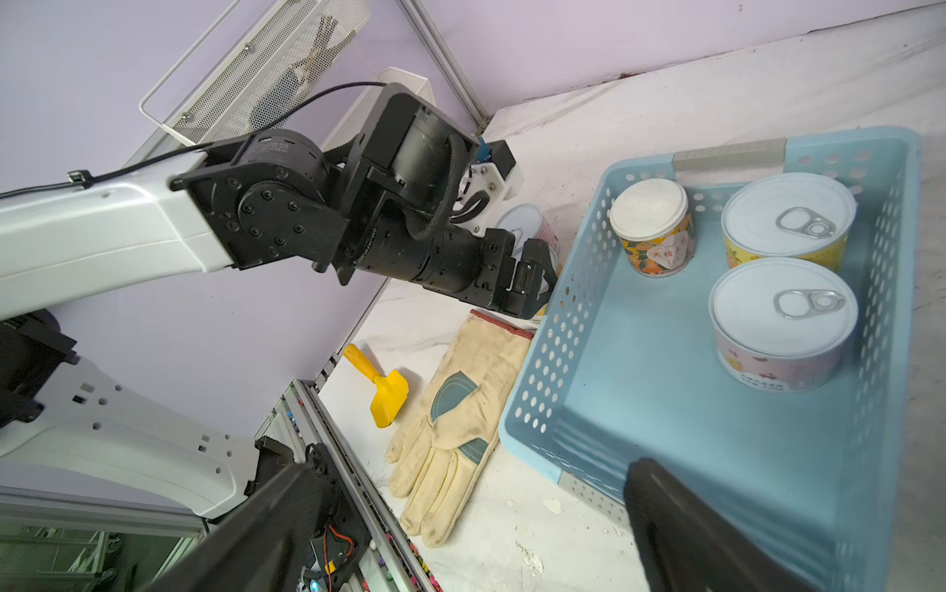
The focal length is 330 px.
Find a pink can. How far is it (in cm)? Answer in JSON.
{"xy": [783, 307], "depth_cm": 22.8}
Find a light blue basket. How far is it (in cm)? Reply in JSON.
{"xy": [790, 461], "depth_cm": 23.3}
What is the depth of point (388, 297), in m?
0.661
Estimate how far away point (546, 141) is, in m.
0.603
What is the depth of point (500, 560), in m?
0.312
